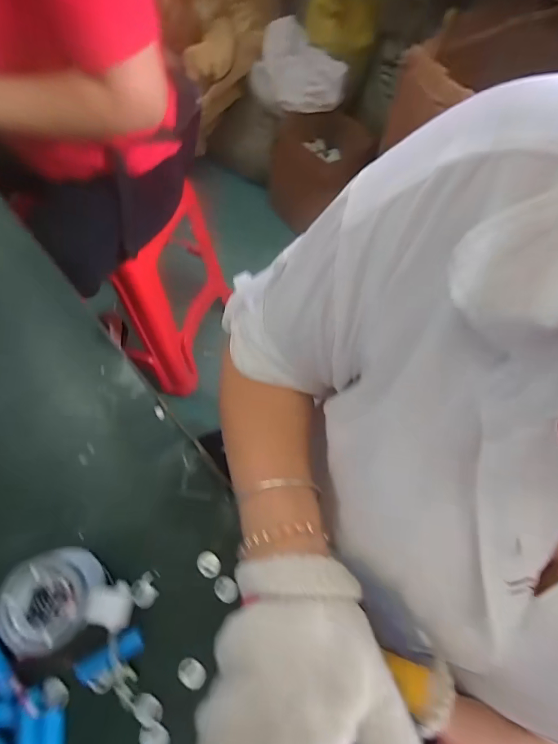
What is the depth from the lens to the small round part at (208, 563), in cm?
32.7
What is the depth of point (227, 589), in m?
0.316
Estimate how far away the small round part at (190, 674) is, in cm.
29.4
